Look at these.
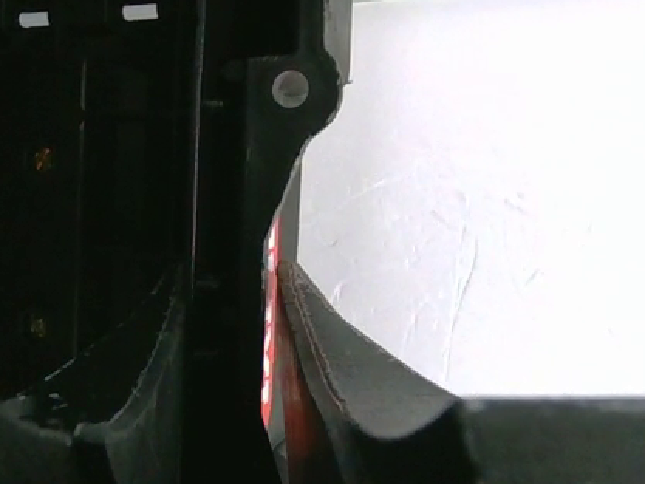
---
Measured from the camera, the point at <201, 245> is 112 millimeters away.
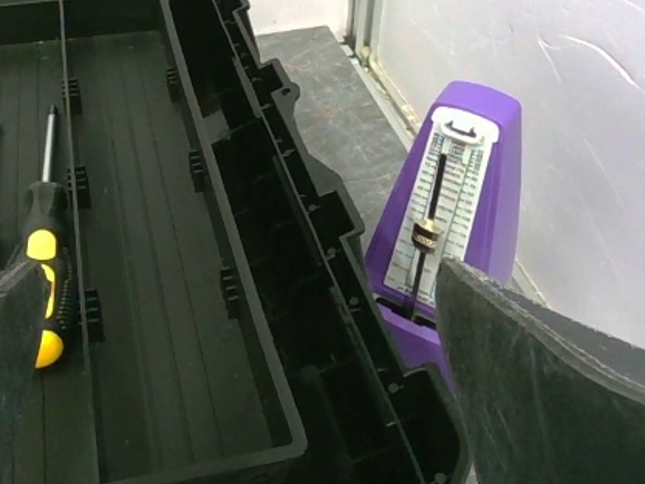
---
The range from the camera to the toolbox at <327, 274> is 302 millimeters.
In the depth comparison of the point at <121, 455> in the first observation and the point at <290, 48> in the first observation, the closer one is the point at <121, 455> in the first observation.
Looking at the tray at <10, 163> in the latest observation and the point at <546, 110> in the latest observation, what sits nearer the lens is the tray at <10, 163> in the latest observation.
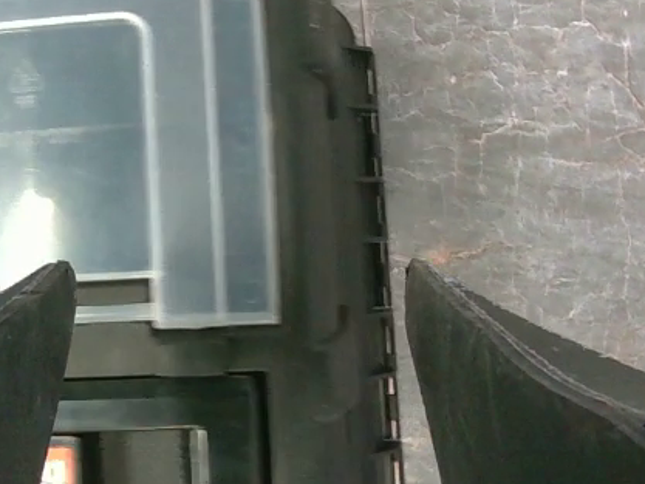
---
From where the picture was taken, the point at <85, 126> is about 186 millimeters away.
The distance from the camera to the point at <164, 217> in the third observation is 187 millimeters.
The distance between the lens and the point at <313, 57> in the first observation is 104 millimeters.
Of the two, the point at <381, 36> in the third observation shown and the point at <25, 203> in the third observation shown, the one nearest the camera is the point at <25, 203> in the third observation shown.
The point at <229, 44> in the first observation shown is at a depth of 107 millimeters.
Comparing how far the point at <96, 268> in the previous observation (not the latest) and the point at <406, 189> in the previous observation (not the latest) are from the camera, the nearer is the point at <96, 268> in the previous observation (not the latest).
